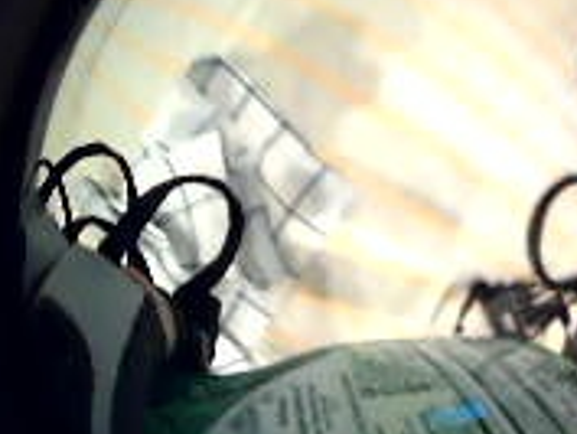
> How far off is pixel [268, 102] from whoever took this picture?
24.1 cm.
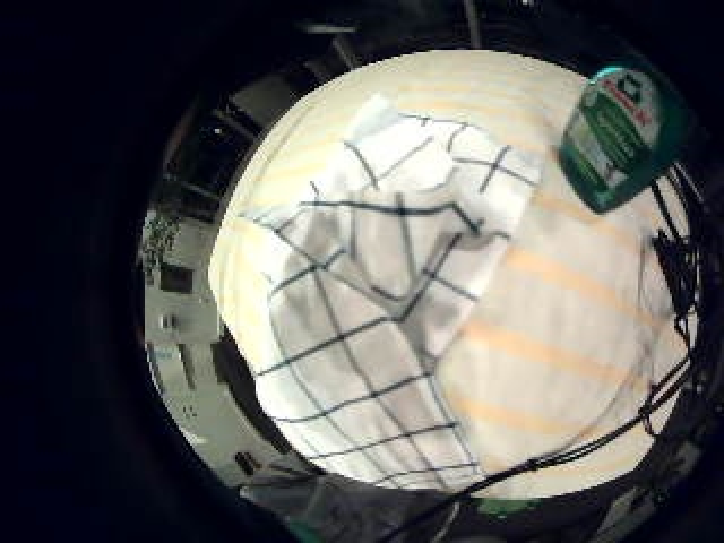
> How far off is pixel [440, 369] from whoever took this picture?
15.3 cm.
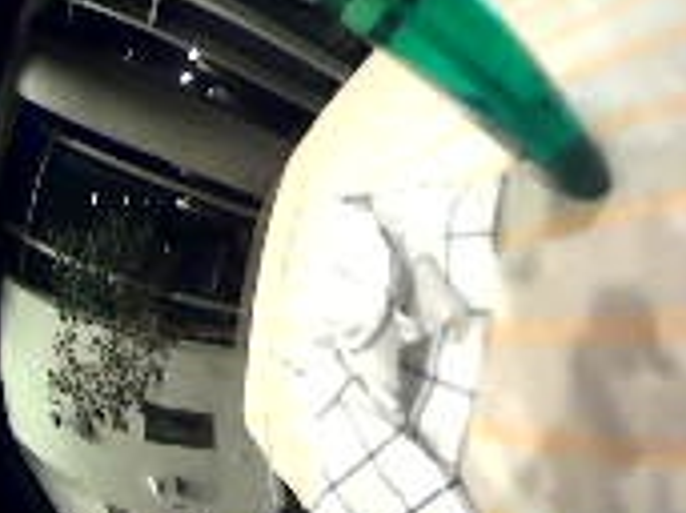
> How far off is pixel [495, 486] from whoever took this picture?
16.6 cm.
